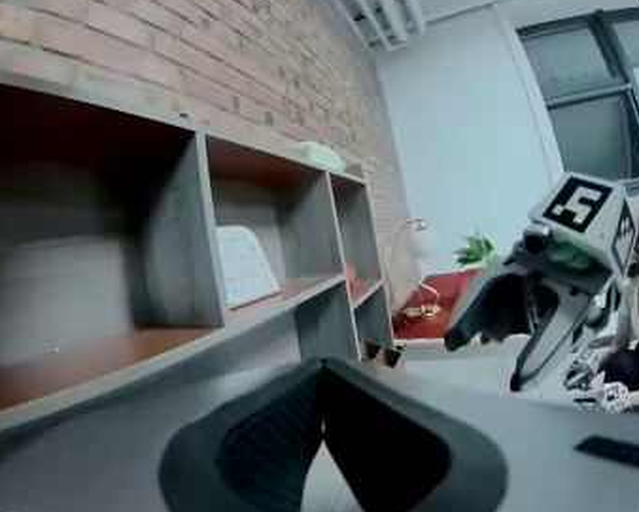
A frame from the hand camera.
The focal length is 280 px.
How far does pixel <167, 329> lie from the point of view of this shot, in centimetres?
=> Roughly 29.7 centimetres
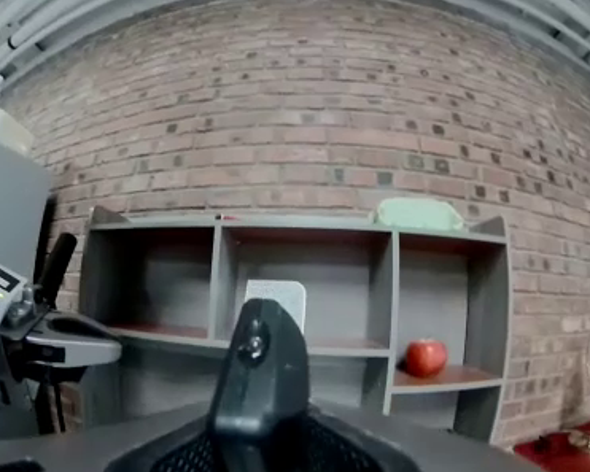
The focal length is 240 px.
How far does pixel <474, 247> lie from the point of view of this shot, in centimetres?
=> Roughly 44.6 centimetres
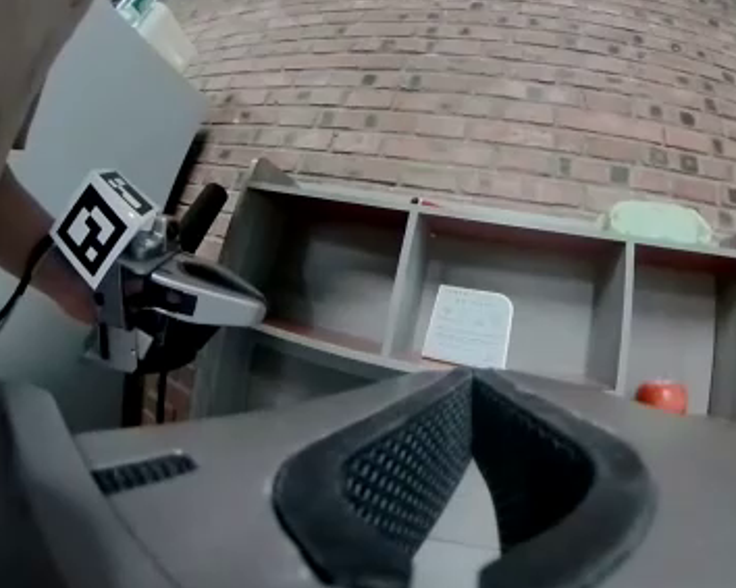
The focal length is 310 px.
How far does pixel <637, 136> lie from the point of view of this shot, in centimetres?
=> Roughly 41.7 centimetres
